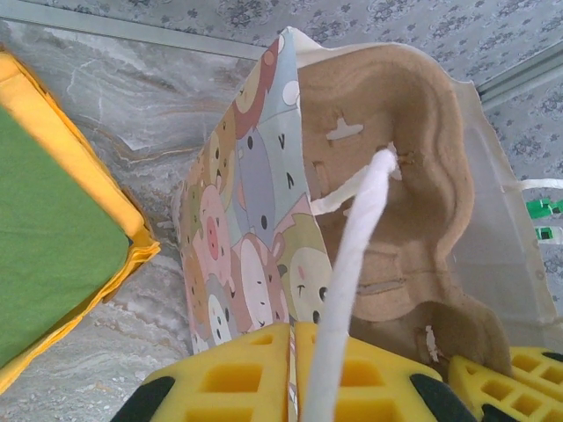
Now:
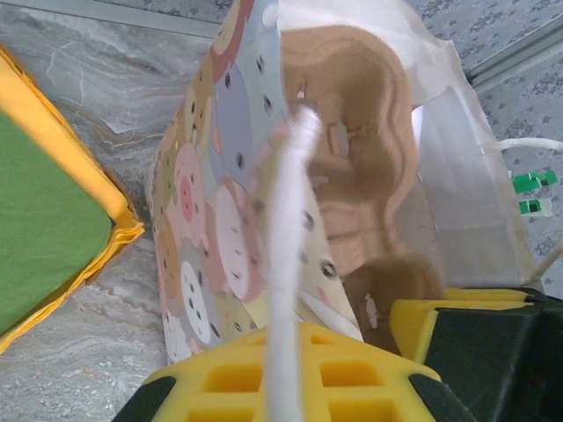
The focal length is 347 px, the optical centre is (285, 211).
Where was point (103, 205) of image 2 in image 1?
[121, 223]
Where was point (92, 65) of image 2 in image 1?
[111, 83]
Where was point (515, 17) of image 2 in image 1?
[525, 37]
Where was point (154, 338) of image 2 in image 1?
[166, 353]
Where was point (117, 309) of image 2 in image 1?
[130, 324]
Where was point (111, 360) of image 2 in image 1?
[123, 376]
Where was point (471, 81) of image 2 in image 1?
[480, 97]
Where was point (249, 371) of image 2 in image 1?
on the gripper
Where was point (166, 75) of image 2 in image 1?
[182, 92]
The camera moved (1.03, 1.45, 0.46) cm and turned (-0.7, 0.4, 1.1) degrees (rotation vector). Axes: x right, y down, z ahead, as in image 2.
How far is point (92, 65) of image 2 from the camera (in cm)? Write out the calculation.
Match in image 1: (111, 83)
Lens distortion: small
Without the rotation = (111, 83) rotated by (0.7, -0.4, -1.1) degrees = (105, 81)
Disparity in y = 81 - 65 = 16 px
Pixels from centre = 81 - 211 = -130 px
Depth = (focal length · move down - pixels from centre · move ahead) / disparity = (347 · 1.45 - (-130) · 0.46) / 16 = (503.15 - (-59.8)) / 16 = 562.95 / 16 = 35.2 cm
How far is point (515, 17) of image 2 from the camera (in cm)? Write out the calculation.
Match in image 1: (525, 37)
Lens distortion: small
Without the rotation = (525, 37) rotated by (0.7, -0.4, -1.1) degrees = (520, 28)
Disparity in y = 28 - 17 = 11 px
Pixels from centre = 28 - 211 = -183 px
Depth = (focal length · move down - pixels from centre · move ahead) / disparity = (347 · 1.45 - (-183) · 0.46) / 11 = (503.15 - (-84.18)) / 11 = 587.33 / 11 = 53.4 cm
